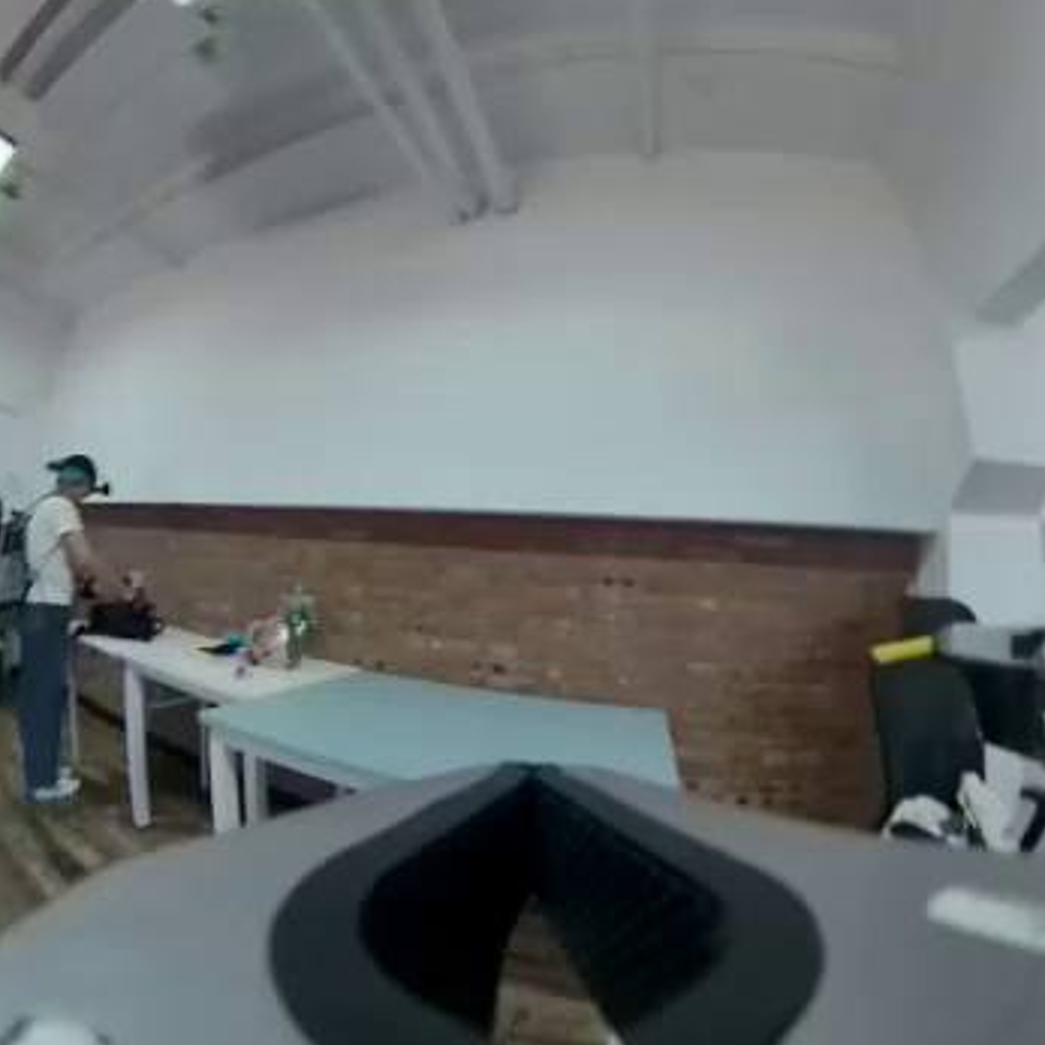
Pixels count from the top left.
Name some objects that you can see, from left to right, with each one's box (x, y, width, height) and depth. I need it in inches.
- black bag: [84, 602, 82, 39]; 70.0 in
- green bottle: [283, 587, 33, 82]; 72.3 in

